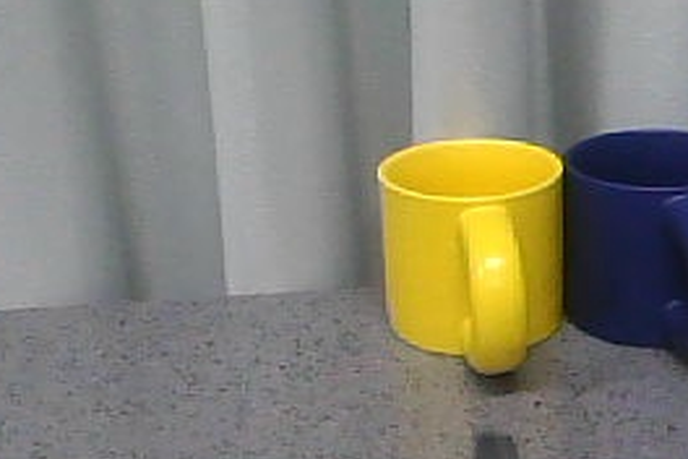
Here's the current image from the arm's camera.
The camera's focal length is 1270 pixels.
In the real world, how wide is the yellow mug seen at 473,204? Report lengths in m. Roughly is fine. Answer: 0.08
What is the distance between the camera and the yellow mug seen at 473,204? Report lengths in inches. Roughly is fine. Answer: 22
